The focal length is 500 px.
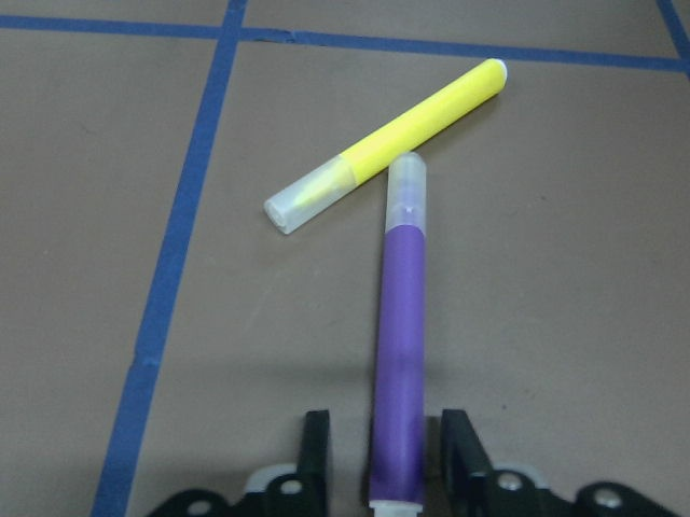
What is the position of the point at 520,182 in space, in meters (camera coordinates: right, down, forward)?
(0.073, -0.032, 0.214)

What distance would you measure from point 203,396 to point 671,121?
0.798ft

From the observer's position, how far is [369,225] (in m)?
0.20

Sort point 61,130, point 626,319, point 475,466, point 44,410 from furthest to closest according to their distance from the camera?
point 61,130, point 626,319, point 44,410, point 475,466

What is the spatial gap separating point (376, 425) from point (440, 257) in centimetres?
7.1

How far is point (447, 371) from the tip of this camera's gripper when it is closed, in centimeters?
3.1

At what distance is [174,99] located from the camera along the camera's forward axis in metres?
0.23

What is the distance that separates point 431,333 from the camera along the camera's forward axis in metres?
0.18

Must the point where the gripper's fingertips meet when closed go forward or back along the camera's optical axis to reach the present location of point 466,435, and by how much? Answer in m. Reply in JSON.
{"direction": "back", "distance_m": 0.023}

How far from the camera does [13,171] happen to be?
0.20 meters

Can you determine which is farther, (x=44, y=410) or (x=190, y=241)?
(x=190, y=241)

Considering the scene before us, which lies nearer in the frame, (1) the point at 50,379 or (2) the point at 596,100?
(1) the point at 50,379

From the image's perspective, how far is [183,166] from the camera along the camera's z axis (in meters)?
0.21

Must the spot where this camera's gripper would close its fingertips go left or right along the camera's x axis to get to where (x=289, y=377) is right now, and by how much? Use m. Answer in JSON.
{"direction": "left", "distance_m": 0.032}

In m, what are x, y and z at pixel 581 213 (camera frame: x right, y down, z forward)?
(0.097, -0.018, 0.208)

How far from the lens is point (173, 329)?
173 millimetres

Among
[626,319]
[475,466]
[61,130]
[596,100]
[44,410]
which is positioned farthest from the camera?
[596,100]

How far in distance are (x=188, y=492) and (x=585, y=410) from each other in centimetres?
12.9

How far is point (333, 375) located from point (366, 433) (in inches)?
0.85

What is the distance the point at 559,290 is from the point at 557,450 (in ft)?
0.19

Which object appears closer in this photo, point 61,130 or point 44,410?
point 44,410

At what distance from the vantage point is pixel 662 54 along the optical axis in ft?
0.87

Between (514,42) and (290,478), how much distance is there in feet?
0.80

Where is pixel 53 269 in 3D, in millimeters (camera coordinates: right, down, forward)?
(-108, 4, 182)

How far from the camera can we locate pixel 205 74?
0.24 metres

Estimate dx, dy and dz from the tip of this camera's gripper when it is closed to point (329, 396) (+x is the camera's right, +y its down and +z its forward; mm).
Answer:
(-19, -12, 4)

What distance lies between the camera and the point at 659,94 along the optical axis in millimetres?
248
